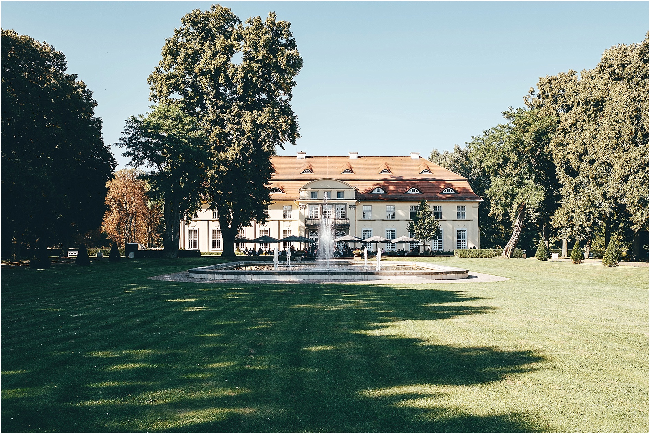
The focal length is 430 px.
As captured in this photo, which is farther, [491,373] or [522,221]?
[522,221]

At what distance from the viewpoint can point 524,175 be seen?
4772 centimetres

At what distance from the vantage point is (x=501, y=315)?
450 inches

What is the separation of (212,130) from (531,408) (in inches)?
1421

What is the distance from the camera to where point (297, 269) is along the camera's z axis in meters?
24.5

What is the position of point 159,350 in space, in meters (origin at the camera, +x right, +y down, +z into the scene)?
(-2.97, 2.39, 7.61)

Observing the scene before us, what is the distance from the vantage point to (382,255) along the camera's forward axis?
51344mm

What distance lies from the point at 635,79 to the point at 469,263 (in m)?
19.4

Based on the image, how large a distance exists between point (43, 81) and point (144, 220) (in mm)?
40180

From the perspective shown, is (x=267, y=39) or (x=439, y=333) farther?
(x=267, y=39)

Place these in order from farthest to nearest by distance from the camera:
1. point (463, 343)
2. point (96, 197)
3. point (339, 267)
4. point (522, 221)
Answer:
point (522, 221), point (96, 197), point (339, 267), point (463, 343)

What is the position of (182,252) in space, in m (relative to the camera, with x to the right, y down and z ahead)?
(-14.60, 3.59, 43.59)

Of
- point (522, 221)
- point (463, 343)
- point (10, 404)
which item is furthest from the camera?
point (522, 221)

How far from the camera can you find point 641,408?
216 inches

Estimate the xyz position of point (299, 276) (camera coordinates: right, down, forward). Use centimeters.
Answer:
(-128, 292, 2092)

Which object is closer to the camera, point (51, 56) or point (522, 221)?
point (51, 56)

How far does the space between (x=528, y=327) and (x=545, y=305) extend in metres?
4.13

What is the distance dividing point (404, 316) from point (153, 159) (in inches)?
1205

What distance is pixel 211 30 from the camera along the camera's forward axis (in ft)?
128

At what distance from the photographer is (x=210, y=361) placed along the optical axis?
7.04m

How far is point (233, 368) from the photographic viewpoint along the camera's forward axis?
6691mm

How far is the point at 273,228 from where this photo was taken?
58.8m

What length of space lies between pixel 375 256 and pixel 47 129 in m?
33.0
